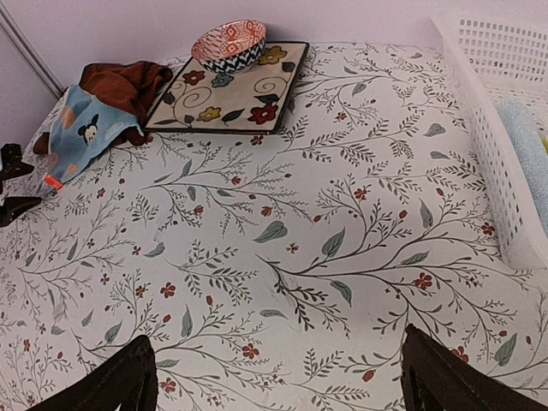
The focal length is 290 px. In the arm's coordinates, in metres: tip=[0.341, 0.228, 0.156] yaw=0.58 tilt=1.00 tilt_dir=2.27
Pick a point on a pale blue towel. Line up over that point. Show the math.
Pale blue towel: pixel (527, 137)
Spot straight below the gripper: (314, 358)
Gap right in the picture ≈ 0.226 m
Gap up in the picture ≈ 0.148 m
Picture right, in the arm's axes = (cos(yaw), sin(yaw)) = (cos(0.58), sin(0.58)) = (0.836, 0.548)
Picture up, in the arm's axes = (-sin(yaw), cos(yaw)) = (-0.548, 0.836)
Move = gap right × picture right + gap up × picture up = 0.226 × (0.836, 0.548) + 0.148 × (-0.548, 0.836) = (0.108, 0.248) m
Goal = tip + move = (0.341, 0.228) + (0.108, 0.248) = (0.449, 0.476) m
Length of the move = √(0.108² + 0.248²) = 0.270 m
Lined up already (within 0.02 m)? 0.270 ≥ 0.02, so no
